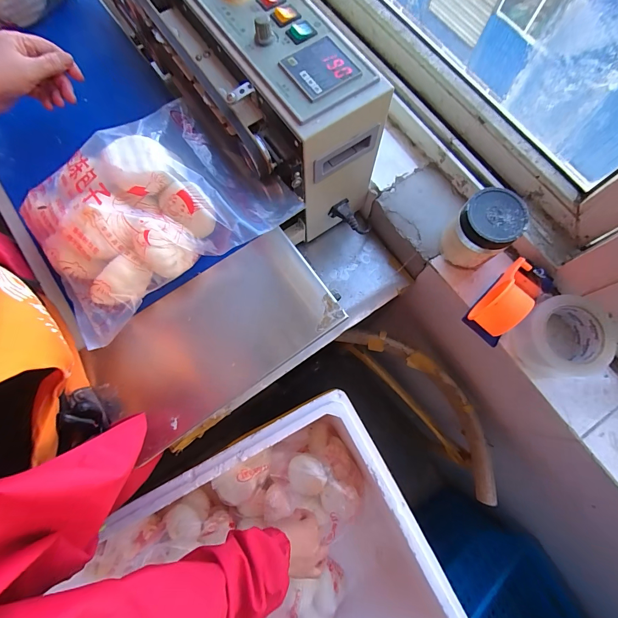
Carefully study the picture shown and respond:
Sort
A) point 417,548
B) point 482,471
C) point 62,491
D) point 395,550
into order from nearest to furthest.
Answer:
point 62,491 → point 417,548 → point 482,471 → point 395,550

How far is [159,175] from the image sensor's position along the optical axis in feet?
1.219

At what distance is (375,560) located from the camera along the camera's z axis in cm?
77.3

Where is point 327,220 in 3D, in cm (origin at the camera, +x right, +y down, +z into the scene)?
(3.3, -15.4, 57.5)

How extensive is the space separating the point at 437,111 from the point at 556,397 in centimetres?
50.7

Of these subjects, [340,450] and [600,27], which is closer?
[600,27]

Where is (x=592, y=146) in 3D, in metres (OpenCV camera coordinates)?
(0.376, -0.215, 0.436)

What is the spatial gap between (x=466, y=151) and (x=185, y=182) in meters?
0.453

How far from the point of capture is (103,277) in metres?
0.355

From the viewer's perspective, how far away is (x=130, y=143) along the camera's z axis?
387 mm

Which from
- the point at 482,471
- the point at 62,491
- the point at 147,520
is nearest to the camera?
the point at 62,491

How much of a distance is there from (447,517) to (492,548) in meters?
0.132

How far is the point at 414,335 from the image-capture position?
2.464 ft

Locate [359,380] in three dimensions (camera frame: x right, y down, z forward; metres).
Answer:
(0.140, 0.197, 0.902)

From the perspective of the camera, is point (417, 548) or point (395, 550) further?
point (395, 550)

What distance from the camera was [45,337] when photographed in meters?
0.254

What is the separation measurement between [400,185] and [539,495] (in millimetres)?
729

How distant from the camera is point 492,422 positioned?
2.213 feet

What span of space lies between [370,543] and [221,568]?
553mm

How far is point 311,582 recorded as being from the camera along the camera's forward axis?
62.2 centimetres

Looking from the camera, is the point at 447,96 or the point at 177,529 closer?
the point at 447,96

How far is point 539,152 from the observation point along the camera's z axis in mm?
491

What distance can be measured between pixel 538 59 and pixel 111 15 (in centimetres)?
69.2
